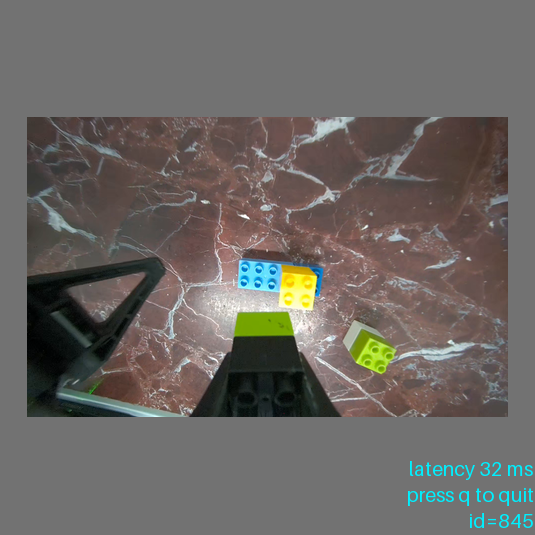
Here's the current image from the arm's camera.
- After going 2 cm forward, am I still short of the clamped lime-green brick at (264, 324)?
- no
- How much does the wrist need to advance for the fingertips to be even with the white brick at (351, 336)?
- 9.0 cm
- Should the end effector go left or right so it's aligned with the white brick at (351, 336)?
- right
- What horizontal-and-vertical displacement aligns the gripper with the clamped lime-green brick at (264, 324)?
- left 0.1 cm, up 1.7 cm
